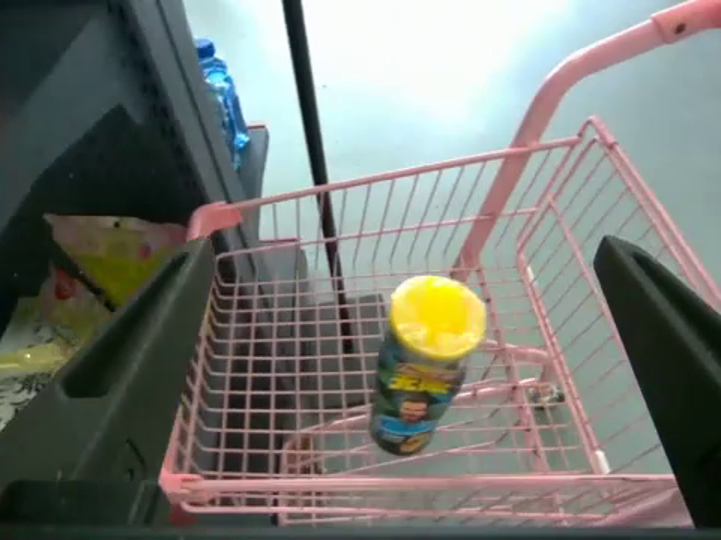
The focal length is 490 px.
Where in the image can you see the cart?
[564,165]

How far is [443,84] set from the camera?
6.854 feet

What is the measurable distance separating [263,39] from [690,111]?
1847 mm

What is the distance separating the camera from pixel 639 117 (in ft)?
6.150

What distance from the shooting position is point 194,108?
0.541 metres

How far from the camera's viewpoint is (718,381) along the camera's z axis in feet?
0.249

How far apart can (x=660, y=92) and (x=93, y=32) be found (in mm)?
2214

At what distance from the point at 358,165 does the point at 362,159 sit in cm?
3.6

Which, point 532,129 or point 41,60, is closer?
point 41,60

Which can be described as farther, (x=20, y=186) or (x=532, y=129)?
(x=532, y=129)

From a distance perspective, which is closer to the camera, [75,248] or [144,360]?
[144,360]

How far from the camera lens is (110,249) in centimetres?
55.5

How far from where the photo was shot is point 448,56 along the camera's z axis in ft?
7.348

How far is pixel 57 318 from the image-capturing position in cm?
50.5

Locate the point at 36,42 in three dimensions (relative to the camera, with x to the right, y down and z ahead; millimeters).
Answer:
(-233, -164, 355)

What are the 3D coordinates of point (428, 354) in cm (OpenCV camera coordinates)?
(4.6, 5.7, 32.9)

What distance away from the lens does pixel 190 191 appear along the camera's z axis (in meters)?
0.558

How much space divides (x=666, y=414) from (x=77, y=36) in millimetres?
424
